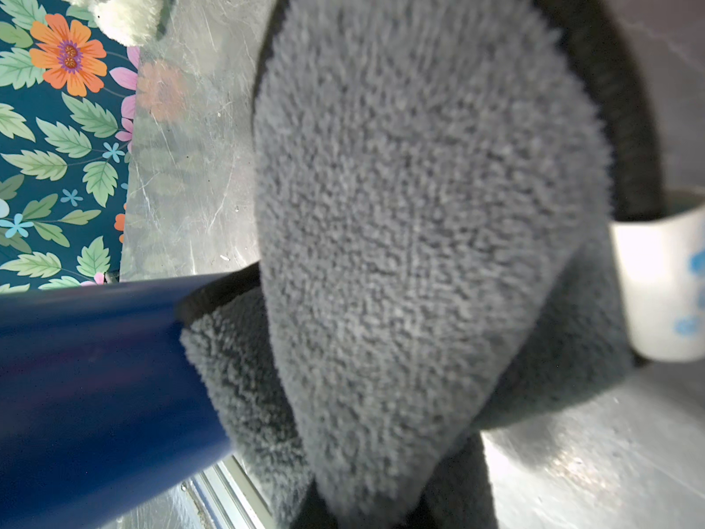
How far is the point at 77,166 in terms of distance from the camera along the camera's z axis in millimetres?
530

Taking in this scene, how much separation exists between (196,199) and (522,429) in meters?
0.370

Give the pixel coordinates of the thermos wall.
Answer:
(56,389)

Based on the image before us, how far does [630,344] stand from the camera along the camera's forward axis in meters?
0.062

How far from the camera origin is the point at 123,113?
1.791 ft

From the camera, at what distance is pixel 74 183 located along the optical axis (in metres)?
0.534

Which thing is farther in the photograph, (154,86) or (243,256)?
(154,86)

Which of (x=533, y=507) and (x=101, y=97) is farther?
(x=101, y=97)

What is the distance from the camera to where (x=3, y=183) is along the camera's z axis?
47.6 centimetres

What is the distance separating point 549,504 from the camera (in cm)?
13.3

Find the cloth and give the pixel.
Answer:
(424,228)

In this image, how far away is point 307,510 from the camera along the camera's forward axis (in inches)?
2.70

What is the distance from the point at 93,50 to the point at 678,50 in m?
0.727

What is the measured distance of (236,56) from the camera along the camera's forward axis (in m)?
0.297

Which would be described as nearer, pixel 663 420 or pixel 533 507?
pixel 663 420

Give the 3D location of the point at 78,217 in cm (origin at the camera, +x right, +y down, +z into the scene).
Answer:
(-50.8, -8.2, 55.4)

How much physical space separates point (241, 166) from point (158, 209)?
22.6 centimetres

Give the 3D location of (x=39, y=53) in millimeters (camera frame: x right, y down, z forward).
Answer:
(-483, -303, 456)

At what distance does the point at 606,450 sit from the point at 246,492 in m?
0.299
